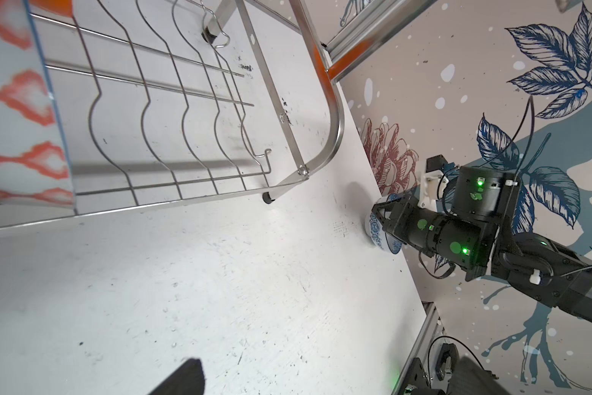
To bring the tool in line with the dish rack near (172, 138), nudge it left.
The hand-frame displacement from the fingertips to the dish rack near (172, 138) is 16.3 cm left, 4.0 cm up and 22.5 cm forward.
